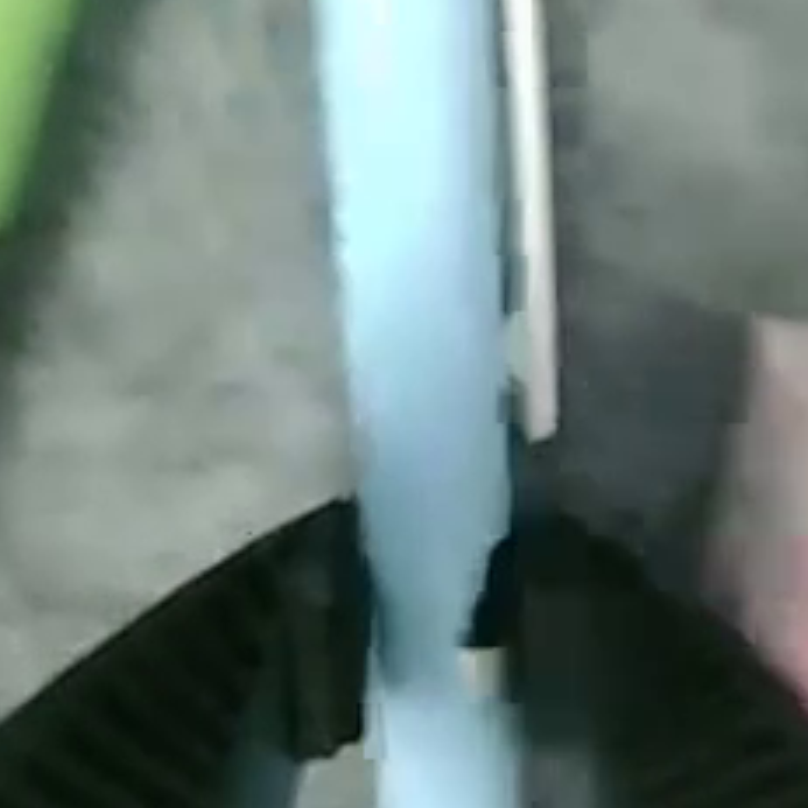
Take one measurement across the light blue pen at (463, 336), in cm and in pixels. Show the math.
Physical size ≈ 1.5 cm
Edge pixels: (339, 345), (552, 330)
Size in the image = sqrt((552 - 339)^2 + (345 - 330)^2) = 214 px
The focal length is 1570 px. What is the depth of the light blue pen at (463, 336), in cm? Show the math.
Depth = focal length * physical size / size in the image = 1570 * 1.5 / 214 = 11.0 cm
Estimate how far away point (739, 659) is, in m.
0.111
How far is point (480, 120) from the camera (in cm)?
10.6
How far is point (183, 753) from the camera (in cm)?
10.2
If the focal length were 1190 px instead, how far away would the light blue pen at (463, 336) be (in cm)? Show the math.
Depth = focal length * physical size / size in the image = 1190 * 1.5 / 214 = 8.3 cm
